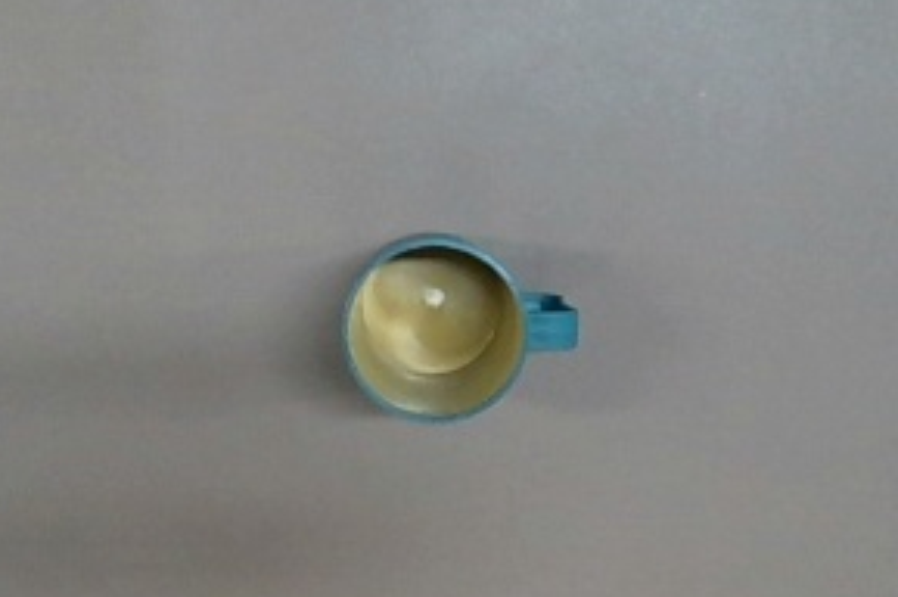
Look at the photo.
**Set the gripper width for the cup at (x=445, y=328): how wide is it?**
91mm

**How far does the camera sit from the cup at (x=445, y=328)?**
607mm

